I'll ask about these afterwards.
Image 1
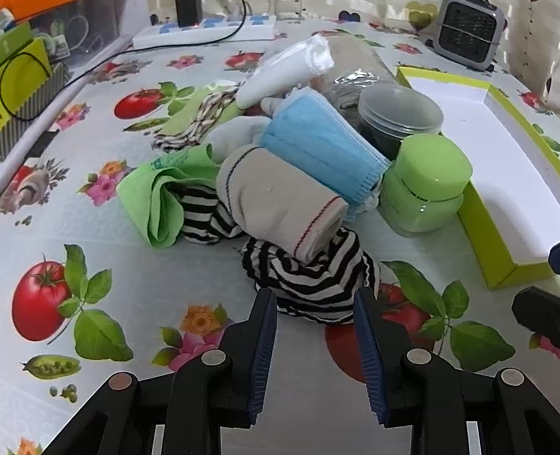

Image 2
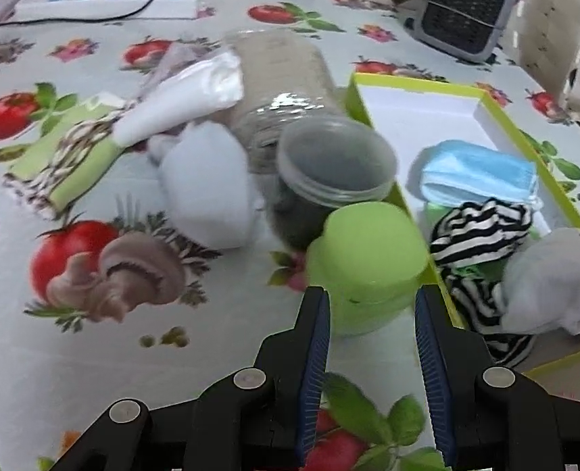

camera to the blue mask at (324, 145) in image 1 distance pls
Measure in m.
about 0.20 m
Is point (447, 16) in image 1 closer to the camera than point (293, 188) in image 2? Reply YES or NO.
NO
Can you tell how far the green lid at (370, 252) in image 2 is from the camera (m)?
about 0.19 m
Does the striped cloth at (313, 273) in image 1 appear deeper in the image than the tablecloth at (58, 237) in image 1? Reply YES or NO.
NO
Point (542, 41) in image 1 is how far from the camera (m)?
about 0.40 m
